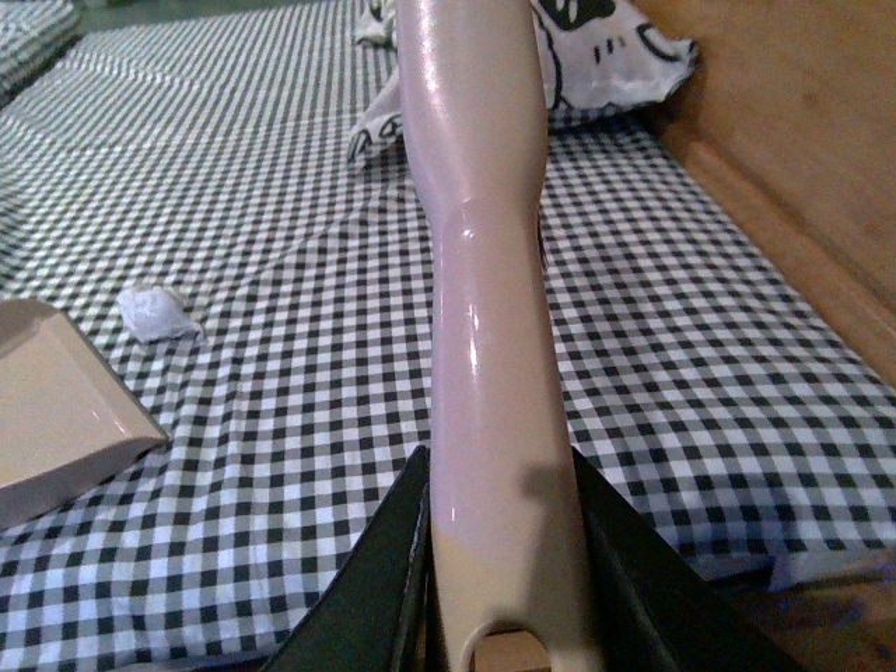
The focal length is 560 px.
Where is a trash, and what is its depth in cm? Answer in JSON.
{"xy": [156, 312], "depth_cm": 49.7}
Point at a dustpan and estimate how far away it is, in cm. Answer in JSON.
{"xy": [49, 406], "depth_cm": 46.3}
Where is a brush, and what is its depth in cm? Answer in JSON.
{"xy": [483, 280], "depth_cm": 10.0}
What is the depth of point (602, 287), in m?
0.519
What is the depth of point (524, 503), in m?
0.080
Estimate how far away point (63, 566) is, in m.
0.368
